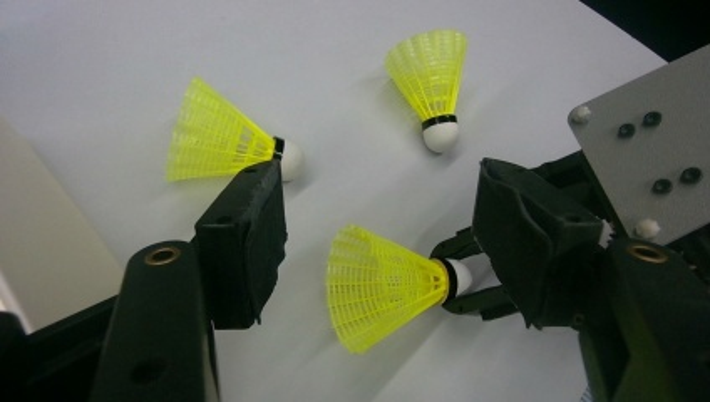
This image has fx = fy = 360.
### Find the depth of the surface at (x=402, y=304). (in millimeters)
189 millimeters

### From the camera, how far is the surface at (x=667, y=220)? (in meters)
0.112 meters

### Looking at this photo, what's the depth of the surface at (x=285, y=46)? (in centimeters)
30.5 centimeters

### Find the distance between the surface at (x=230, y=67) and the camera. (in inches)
11.2 inches

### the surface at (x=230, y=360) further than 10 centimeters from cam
yes

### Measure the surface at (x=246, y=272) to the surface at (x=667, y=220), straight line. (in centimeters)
12.5 centimeters

